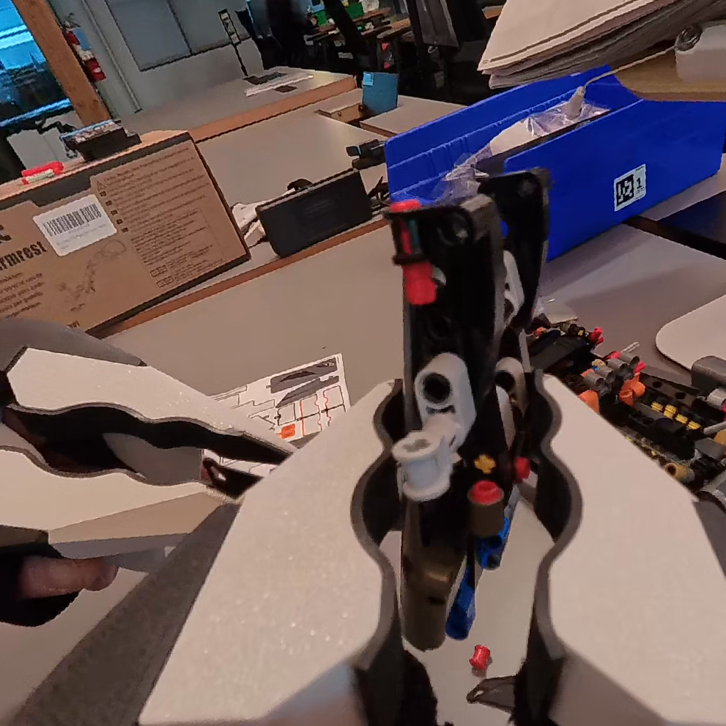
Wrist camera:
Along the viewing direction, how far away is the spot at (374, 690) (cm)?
Around 6.8 cm.
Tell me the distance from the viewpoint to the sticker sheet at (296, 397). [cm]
Around 47.5 cm.
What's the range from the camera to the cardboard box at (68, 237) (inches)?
Estimated at 26.6 in.
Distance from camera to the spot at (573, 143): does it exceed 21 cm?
yes
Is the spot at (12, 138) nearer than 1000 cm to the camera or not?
yes
